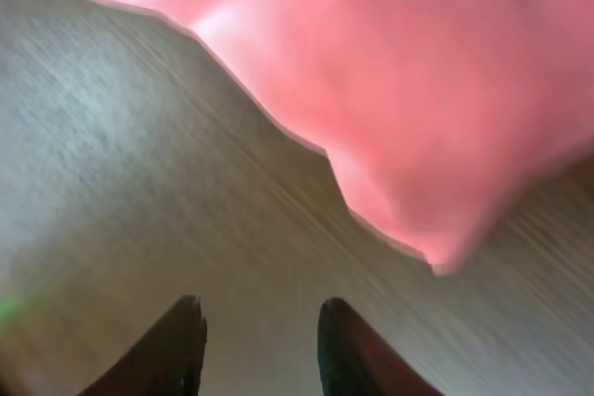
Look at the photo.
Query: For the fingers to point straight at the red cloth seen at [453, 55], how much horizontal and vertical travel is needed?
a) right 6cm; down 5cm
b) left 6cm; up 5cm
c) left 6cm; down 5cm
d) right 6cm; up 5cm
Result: d
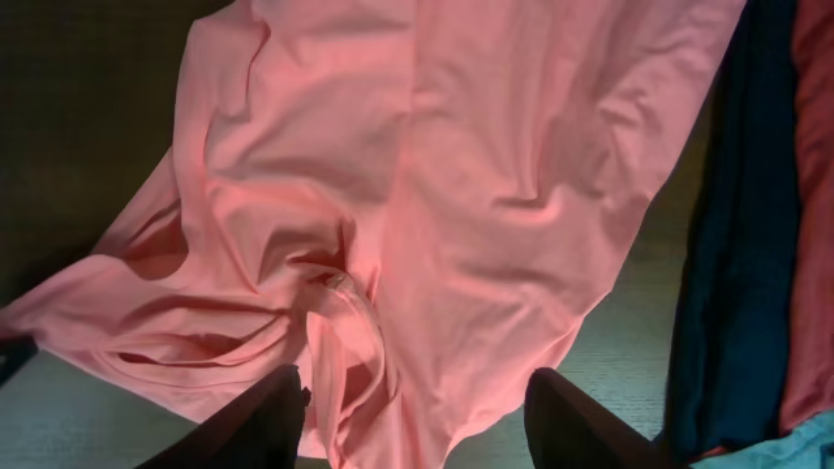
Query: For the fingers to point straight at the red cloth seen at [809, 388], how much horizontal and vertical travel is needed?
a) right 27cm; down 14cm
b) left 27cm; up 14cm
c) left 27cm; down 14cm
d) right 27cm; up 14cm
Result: a
